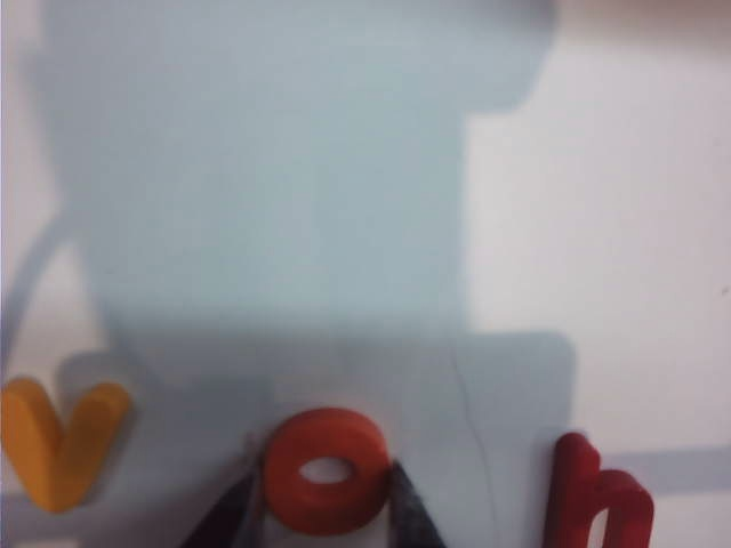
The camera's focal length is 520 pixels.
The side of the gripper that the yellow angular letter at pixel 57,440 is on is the left.
